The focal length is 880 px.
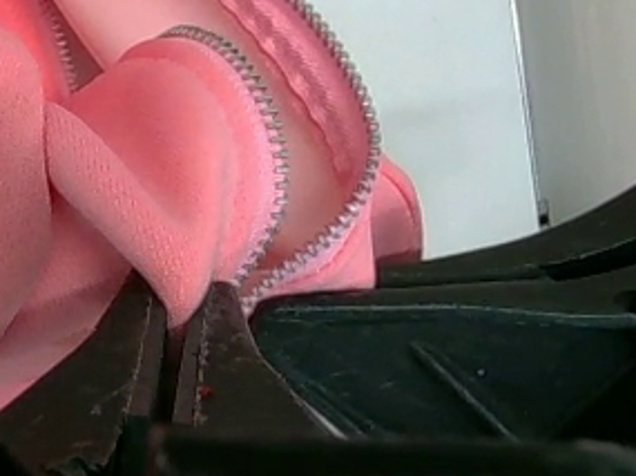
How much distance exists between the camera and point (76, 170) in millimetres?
131

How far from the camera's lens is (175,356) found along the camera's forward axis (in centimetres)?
12.0

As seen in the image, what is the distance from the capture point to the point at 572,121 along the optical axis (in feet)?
2.256

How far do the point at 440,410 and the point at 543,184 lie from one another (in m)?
0.502

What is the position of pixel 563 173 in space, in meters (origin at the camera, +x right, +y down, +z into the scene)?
(0.185, -0.050, 0.689)

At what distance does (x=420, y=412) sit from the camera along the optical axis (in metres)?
0.190

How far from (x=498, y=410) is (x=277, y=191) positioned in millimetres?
73

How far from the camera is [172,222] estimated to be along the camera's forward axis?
0.424 ft

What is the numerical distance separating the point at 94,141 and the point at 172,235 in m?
0.021

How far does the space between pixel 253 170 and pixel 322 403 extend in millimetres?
58

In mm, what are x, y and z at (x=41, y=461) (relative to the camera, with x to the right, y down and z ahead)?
(-23, 19, 72)

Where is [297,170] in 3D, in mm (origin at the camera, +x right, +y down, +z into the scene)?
(-4, -13, 168)

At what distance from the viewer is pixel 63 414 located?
8.6 centimetres

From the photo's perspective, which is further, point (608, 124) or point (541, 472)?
point (608, 124)

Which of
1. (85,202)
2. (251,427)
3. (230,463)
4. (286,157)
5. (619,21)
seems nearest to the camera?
(230,463)

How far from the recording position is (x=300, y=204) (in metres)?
0.170

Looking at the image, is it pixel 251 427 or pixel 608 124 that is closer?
pixel 251 427

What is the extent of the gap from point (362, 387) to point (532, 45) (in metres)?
0.510

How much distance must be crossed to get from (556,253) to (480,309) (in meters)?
0.030

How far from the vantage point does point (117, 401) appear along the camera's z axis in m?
0.091

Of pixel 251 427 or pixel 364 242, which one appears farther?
pixel 364 242

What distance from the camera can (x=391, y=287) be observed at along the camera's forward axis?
0.621ft

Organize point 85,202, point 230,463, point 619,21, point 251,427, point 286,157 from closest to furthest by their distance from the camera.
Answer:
point 230,463
point 251,427
point 85,202
point 286,157
point 619,21
